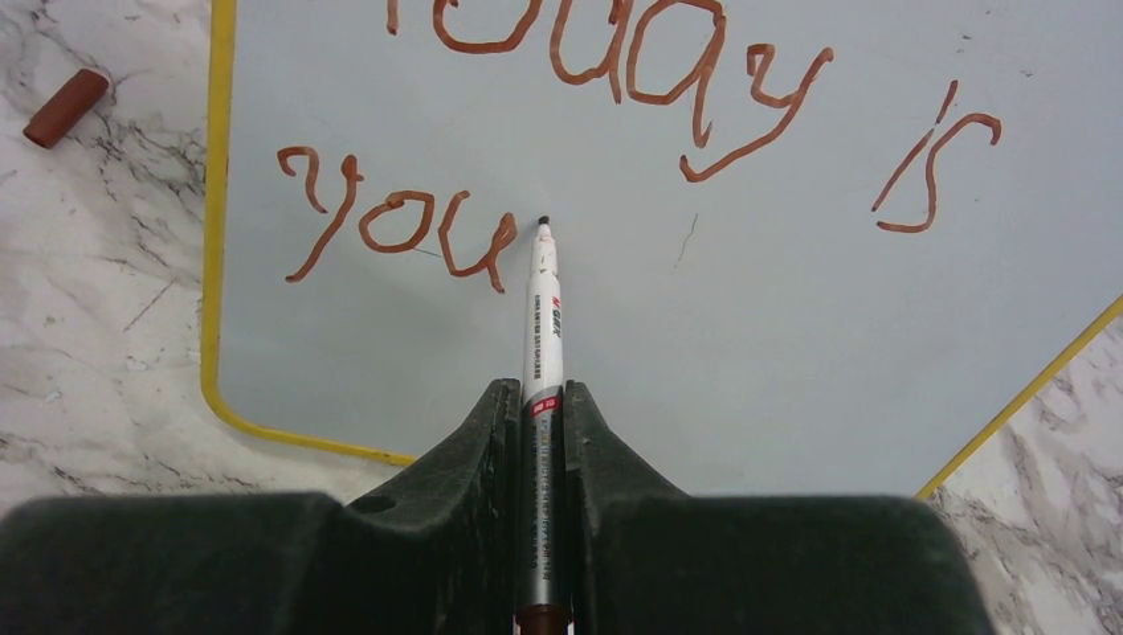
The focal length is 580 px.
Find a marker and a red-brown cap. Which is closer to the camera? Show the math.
Marker: pixel (543, 574), depth: about 10.1 cm
Red-brown cap: pixel (80, 93), depth: about 26.5 cm
Compare the depths: 10.1 < 26.5
Answer: marker
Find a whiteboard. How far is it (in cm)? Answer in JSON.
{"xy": [805, 343], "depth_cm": 23.5}
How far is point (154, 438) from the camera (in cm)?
24.3
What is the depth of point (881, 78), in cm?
17.7
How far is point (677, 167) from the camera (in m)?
0.189
